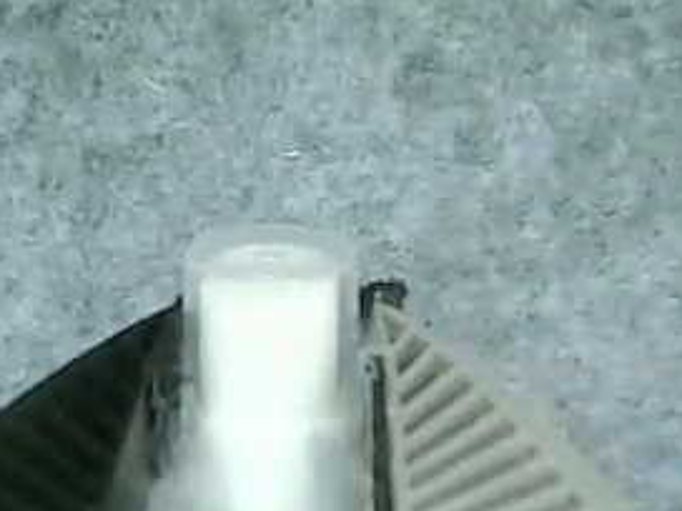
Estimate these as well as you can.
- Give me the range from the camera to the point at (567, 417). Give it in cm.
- About 16.4 cm.
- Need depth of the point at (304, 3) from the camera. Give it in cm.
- About 15.0 cm.
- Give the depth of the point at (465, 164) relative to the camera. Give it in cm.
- About 15.5 cm.
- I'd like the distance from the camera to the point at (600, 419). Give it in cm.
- About 16.4 cm.
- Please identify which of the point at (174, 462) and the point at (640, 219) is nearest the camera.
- The point at (174, 462).
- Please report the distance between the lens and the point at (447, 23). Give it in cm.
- About 15.0 cm.
